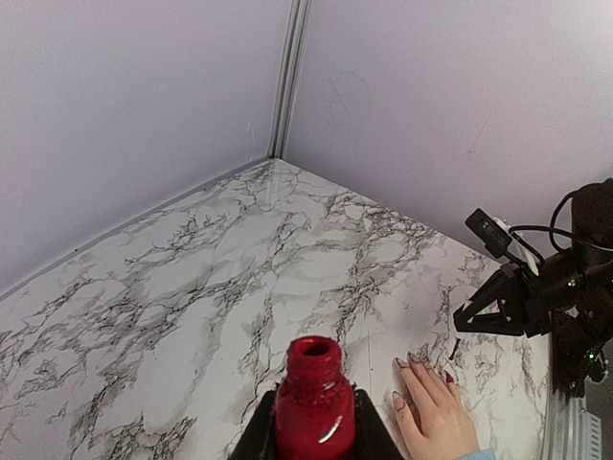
whats closer to the camera the bottle located at (x=311, y=407) or pixel (x=405, y=412)
Answer:
The bottle located at (x=311, y=407), by the look of it.
whats closer to the camera pixel (x=194, y=413) or pixel (x=532, y=232)
Answer:
Pixel (x=194, y=413), by the look of it.
whats closer to the camera pixel (x=180, y=440) or pixel (x=429, y=43)
Answer:
Pixel (x=180, y=440), by the look of it.
